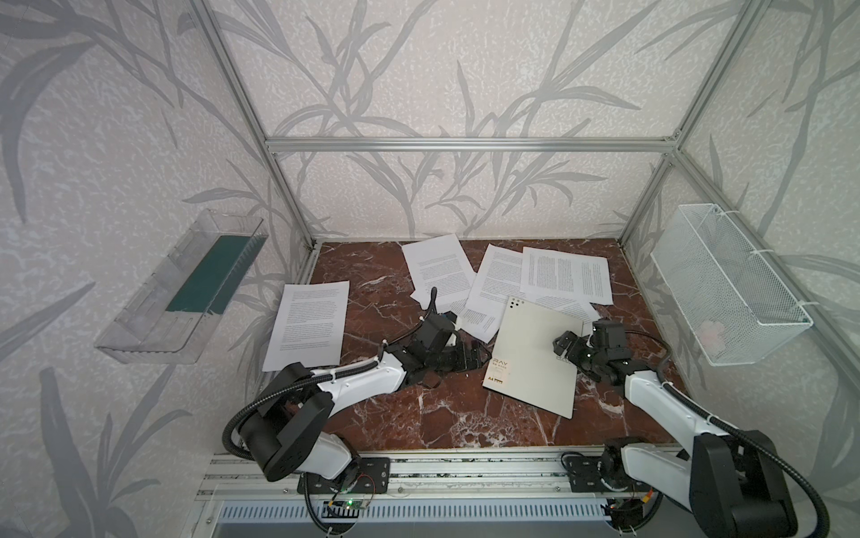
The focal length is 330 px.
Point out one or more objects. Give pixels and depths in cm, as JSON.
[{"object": "green circuit board", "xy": [350, 504], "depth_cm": 72.0}, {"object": "right back printed sheet", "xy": [585, 278], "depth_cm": 113.8}, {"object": "white wire mesh basket", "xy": [727, 309], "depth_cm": 80.0}]
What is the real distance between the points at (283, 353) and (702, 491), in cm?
96.7
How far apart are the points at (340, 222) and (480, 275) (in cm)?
55.1
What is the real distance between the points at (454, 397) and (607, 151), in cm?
85.9
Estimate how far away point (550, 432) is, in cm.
82.3
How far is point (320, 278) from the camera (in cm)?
113.7
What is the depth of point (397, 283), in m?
1.117
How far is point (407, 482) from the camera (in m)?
0.752
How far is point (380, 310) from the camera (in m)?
1.046
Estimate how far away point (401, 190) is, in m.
1.113
